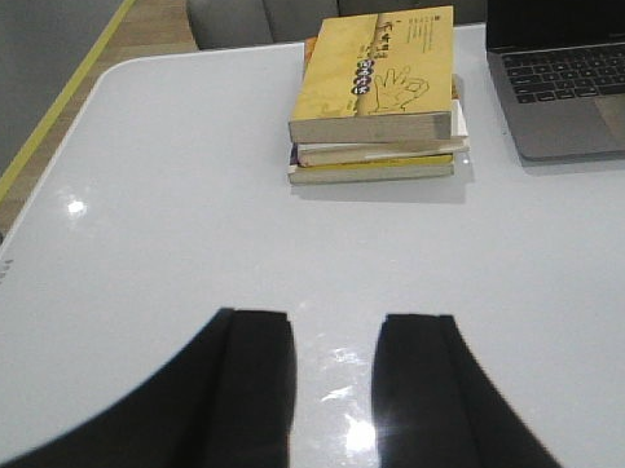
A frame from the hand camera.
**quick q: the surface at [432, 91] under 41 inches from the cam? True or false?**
true

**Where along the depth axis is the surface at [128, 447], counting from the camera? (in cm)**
7.3 centimetres

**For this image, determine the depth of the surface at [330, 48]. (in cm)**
66.0 centimetres

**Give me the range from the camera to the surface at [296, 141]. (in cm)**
58.0 centimetres

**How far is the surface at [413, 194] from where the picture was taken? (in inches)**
22.3 inches

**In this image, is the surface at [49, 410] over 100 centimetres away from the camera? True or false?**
false

